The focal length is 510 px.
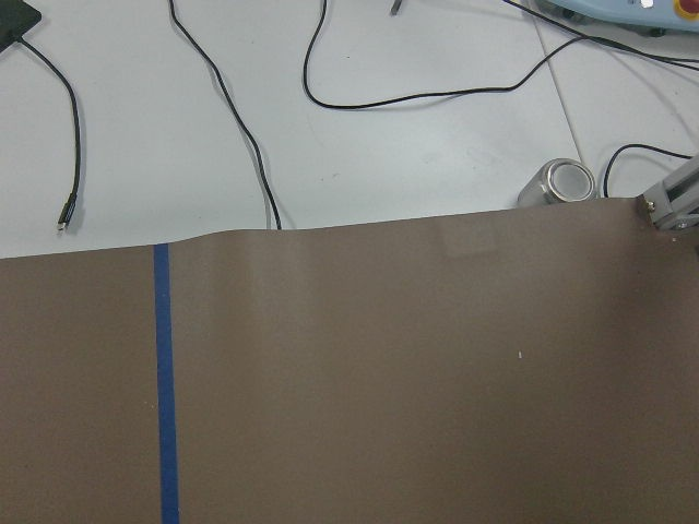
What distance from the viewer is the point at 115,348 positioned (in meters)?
0.328

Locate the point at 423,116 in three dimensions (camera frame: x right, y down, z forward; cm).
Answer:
(7.8, -15.8, 54.0)

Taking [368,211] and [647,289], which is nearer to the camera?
[647,289]

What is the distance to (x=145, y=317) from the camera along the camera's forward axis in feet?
1.104

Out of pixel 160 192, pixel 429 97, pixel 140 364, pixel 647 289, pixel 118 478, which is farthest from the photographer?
pixel 429 97

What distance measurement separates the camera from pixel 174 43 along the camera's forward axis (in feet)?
1.774

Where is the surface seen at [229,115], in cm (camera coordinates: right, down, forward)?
(-12.2, -15.2, 51.8)

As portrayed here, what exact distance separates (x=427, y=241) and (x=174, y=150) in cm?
27.8

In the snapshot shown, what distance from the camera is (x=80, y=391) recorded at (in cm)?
31.8

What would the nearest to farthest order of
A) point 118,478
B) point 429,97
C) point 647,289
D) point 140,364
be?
point 118,478 < point 140,364 < point 647,289 < point 429,97

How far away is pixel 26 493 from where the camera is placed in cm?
29.6

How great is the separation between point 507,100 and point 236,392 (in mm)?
428

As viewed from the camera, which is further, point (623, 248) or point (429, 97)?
point (429, 97)

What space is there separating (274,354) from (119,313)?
0.348 ft

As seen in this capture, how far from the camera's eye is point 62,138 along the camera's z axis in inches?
19.31

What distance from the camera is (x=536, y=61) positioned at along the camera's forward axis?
58.1 centimetres

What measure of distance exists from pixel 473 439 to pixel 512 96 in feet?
1.283

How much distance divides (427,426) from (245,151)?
0.319 meters

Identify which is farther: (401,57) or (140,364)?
(401,57)

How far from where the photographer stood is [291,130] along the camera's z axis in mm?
519

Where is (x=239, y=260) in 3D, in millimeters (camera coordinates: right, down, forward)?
(-76, -3, 353)

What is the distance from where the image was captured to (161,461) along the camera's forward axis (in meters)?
0.309

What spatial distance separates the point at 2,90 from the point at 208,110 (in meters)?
0.203
